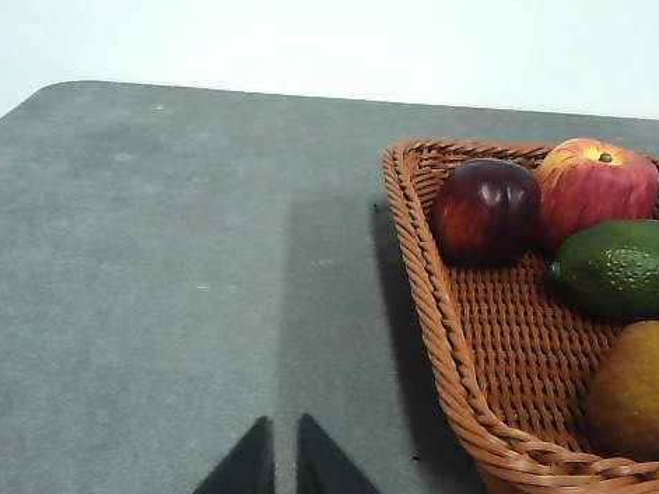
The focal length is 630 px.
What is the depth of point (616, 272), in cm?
32.6
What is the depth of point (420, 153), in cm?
42.5
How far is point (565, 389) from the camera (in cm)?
30.3
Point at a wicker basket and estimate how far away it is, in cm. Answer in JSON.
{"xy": [516, 357], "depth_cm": 32.0}
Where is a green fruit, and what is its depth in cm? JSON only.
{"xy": [626, 267], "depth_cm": 32.5}
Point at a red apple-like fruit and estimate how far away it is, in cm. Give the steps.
Position in the image: (591, 179)
Edges: (541, 201), (650, 163)
Span in pixels = √((650 - 541)² + (201 - 163)²) = 115 px
True span ≈ 6.4 cm
Distance = focal length × true span / span in pixels = 630 × 6.4 / 115 = 35.1 cm
